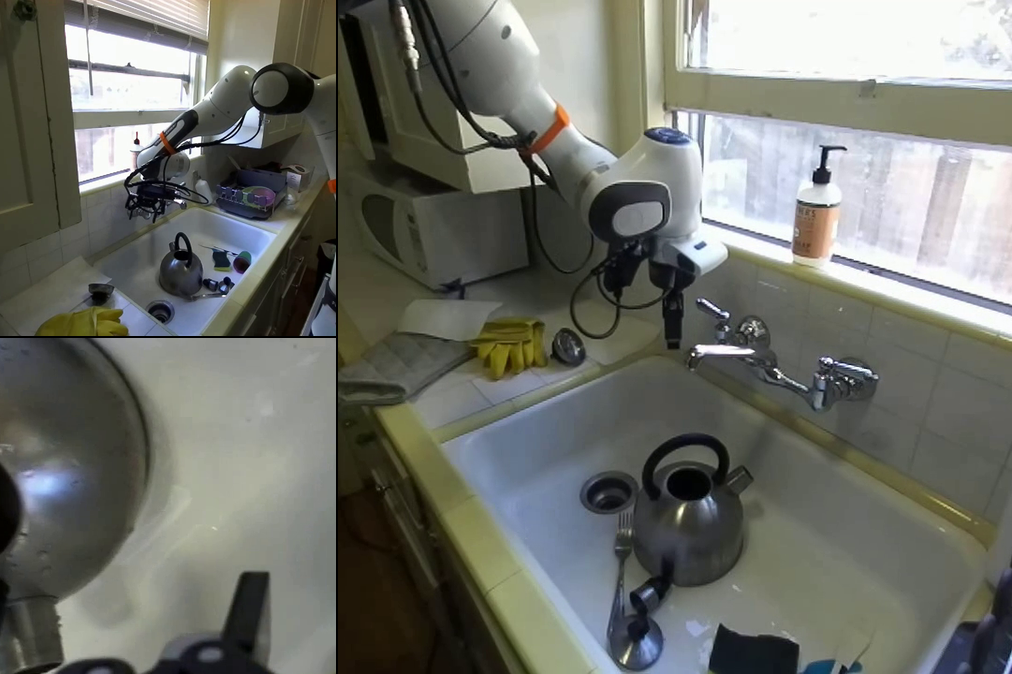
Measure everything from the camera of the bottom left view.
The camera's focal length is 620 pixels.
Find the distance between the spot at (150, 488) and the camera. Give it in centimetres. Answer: Around 46.7 centimetres.
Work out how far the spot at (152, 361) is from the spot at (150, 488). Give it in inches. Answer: About 3.6 inches.
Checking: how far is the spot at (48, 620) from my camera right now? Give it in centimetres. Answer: 37.2 centimetres, roughly.
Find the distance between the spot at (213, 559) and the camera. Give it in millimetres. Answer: Roughly 477 millimetres from the viewpoint.
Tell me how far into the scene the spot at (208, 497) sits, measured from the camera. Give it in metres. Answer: About 0.468 metres.
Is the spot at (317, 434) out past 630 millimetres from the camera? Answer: No.
